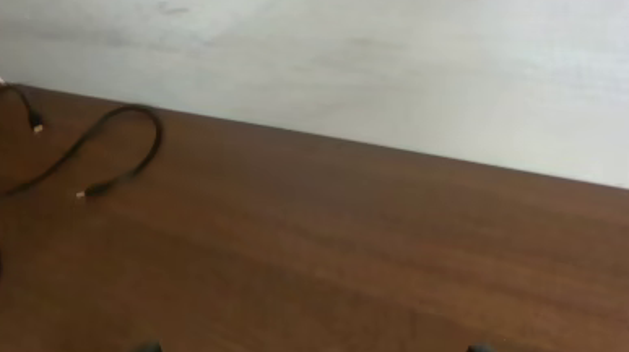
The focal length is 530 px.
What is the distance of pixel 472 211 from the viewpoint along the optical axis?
0.467 m

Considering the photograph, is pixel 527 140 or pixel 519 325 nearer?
pixel 519 325

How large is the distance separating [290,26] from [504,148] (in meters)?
0.211

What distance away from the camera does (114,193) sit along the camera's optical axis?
2.082ft

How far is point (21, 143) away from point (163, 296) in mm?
393

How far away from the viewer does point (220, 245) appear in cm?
53.9

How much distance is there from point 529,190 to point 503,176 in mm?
27

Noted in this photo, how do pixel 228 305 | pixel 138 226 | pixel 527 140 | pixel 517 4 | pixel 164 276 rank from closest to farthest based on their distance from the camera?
1. pixel 517 4
2. pixel 527 140
3. pixel 228 305
4. pixel 164 276
5. pixel 138 226

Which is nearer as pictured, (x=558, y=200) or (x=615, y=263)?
(x=615, y=263)

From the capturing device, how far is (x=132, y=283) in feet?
1.807

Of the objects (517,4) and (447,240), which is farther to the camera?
(447,240)

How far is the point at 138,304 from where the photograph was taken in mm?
534

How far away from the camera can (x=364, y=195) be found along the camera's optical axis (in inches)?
20.19

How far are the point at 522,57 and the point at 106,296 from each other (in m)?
0.459

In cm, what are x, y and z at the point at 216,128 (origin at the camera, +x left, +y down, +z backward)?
(11.7, -5.6, -63.6)

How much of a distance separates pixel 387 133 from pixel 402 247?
11.5 centimetres

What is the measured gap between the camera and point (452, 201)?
478 mm

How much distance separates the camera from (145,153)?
656 millimetres

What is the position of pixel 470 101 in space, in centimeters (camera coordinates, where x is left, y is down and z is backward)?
(-12.5, -6.0, -42.4)

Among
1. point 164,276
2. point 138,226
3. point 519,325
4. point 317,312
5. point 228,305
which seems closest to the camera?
point 519,325

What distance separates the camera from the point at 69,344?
21.05 inches

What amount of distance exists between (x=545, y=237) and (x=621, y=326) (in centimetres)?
8.6

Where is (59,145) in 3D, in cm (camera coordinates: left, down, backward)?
(35.2, -4.2, -72.5)
